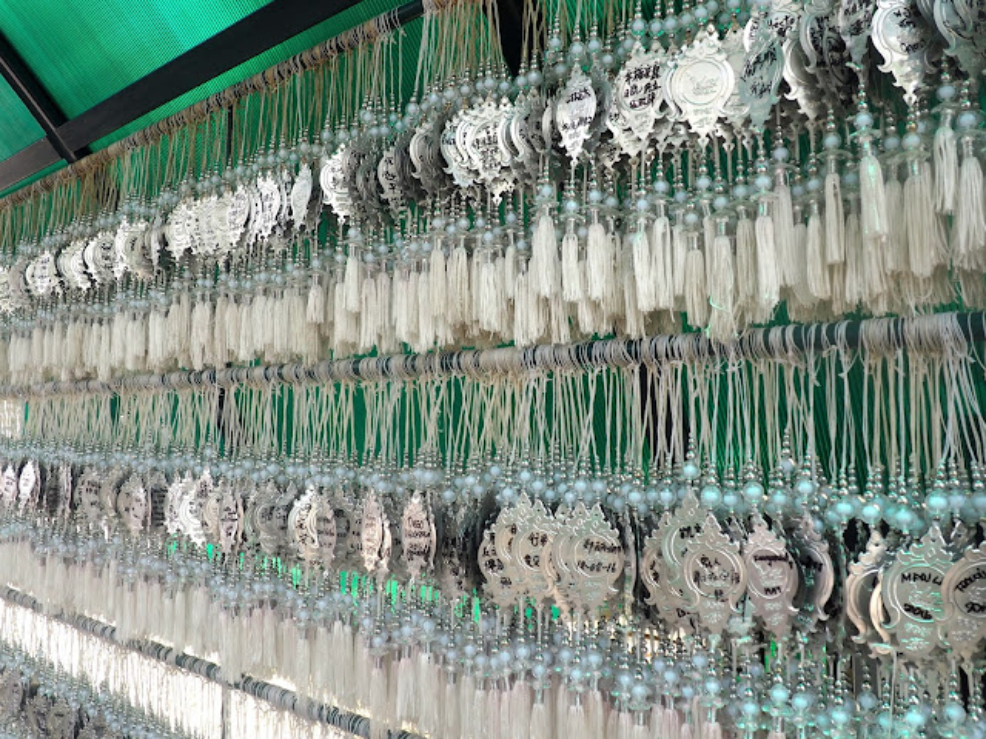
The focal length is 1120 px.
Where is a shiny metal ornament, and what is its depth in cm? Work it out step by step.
Pixel: (917, 595)
Edges: (909, 658), (932, 525)
Size in pixels = √((932 - 909)² + (658 - 525)²) = 135 px
Physical size ≈ 8.0 cm
Depth = focal length × physical size / size in pixels = 1120 × 8.0 / 135 = 66.4 cm
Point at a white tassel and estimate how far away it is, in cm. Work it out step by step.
Pixel: (969, 211)
Edges: (968, 268), (969, 140)
Size in pixels = √((969 - 968)² + (268 - 140)²) = 128 px
Physical size ≈ 7.4 cm
Depth = focal length × physical size / size in pixels = 1120 × 7.4 / 128 = 64.8 cm
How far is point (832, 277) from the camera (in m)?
0.711
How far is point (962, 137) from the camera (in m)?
0.657
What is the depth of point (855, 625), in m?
0.693
